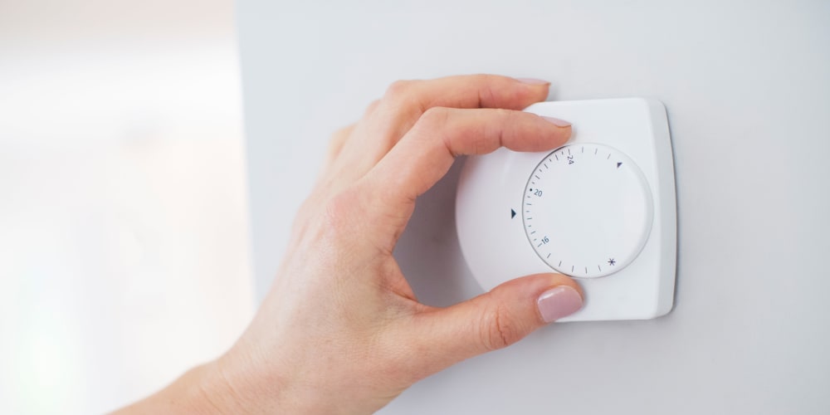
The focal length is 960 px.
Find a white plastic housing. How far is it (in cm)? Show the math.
Pixel: (580, 209)
Edges: (456, 221), (673, 201)
Span in the image = √((673 - 456)² + (221 - 201)²) = 218 px
Physical span ≈ 8.0 cm
Distance from the camera = focal length × physical span / span in the image = 960 × 8.0 / 218 = 35.2 cm
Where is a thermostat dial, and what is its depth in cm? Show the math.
Pixel: (588, 210)
Edges: (578, 144), (596, 276)
Span in the image = √((596 - 578)² + (276 - 144)²) = 133 px
Physical span ≈ 4.9 cm
Distance from the camera = focal length × physical span / span in the image = 960 × 4.9 / 133 = 35.4 cm
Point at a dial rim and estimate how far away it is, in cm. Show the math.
Pixel: (627, 237)
Edges: (580, 143), (603, 275)
Span in the image = √((603 - 580)² + (275 - 143)²) = 134 px
Physical span ≈ 4.9 cm
Distance from the camera = focal length × physical span / span in the image = 960 × 4.9 / 134 = 35.1 cm
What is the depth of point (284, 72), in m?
0.439
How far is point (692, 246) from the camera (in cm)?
35.3
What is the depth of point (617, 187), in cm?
34.6
